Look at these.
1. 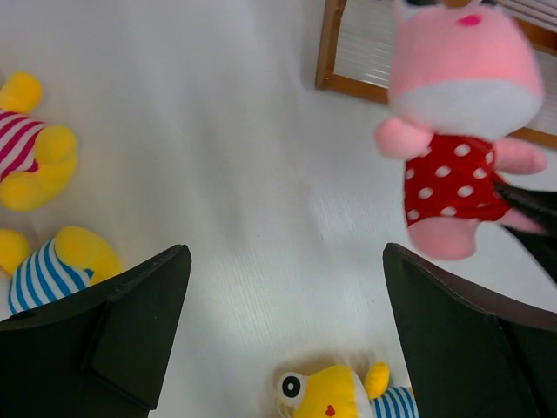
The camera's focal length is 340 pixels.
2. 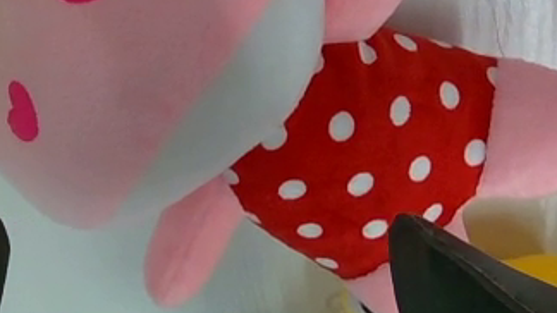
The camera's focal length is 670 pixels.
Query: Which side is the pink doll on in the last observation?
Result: left
